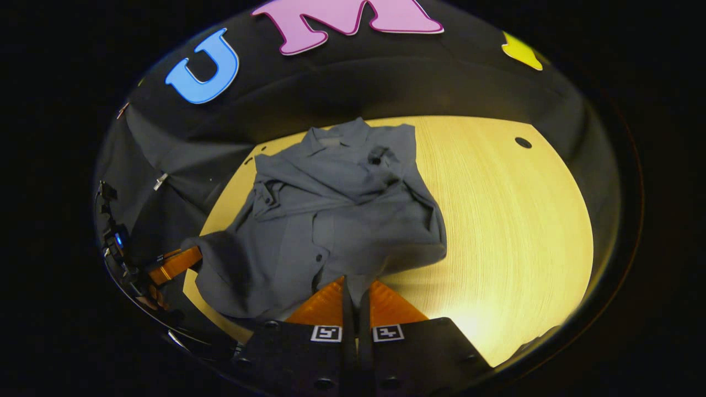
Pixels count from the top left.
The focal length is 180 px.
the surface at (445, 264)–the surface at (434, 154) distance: 10.6 inches
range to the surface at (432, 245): 9.0 inches
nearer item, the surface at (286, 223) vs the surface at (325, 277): the surface at (325, 277)
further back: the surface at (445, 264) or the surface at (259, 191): the surface at (259, 191)
